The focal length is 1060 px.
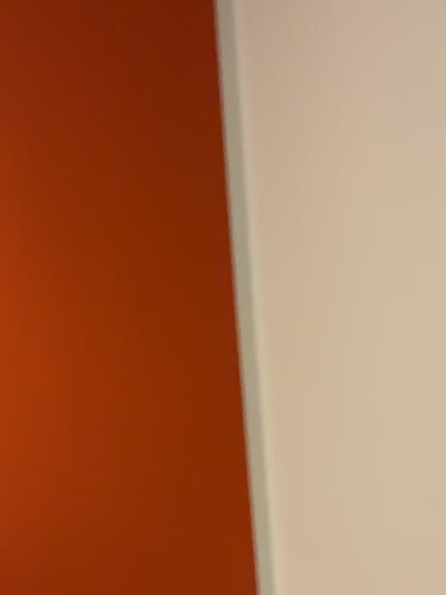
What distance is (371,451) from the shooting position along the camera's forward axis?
1317 millimetres

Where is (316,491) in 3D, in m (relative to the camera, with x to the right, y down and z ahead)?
(0.12, 0.26, 1.41)

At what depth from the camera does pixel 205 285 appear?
1.44 m

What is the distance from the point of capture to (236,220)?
4.77ft

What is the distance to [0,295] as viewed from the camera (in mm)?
1239

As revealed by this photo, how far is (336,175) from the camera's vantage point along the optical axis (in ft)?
4.29

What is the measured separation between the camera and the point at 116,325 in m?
1.35

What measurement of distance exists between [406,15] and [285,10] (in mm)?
196

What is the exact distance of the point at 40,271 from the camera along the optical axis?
127 centimetres

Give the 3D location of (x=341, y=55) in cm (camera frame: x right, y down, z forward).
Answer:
(14, -29, 128)

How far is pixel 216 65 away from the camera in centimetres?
144

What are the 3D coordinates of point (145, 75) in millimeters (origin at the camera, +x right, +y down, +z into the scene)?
(-99, -284, 1363)

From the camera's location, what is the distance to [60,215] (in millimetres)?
1289
